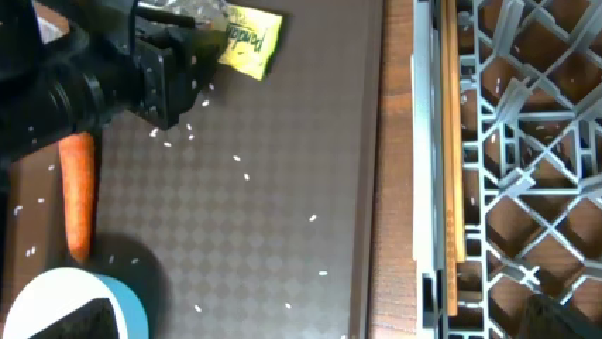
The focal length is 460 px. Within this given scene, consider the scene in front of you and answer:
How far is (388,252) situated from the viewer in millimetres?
350

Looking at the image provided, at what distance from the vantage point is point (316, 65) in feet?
1.27

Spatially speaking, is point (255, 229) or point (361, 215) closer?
point (361, 215)

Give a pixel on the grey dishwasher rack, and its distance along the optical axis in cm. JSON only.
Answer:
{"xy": [581, 127], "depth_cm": 31.1}

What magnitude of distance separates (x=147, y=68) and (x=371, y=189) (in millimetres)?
186

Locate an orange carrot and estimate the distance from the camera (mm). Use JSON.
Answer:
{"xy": [78, 195], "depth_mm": 419}

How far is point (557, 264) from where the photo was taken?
1.009 ft

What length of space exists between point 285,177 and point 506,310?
0.19 metres

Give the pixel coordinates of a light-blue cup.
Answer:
(129, 325)

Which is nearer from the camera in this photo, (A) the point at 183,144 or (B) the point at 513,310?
(B) the point at 513,310

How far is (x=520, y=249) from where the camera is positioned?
31.7 centimetres

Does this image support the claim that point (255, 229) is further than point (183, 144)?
No

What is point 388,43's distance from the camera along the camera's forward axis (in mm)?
374

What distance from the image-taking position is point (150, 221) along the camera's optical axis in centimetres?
41.3

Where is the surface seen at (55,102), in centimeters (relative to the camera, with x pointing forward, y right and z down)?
(28.4, -14.9, -4.1)

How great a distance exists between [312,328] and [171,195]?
6.61 inches

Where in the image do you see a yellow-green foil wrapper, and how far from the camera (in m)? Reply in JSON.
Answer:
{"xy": [246, 41], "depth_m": 0.404}

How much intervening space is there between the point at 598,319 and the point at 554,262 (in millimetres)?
47

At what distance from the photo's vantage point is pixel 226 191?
39.5cm

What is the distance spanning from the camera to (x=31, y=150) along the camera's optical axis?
282 millimetres

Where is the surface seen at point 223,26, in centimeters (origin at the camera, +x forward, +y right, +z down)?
(40.7, -6.8, -12.6)
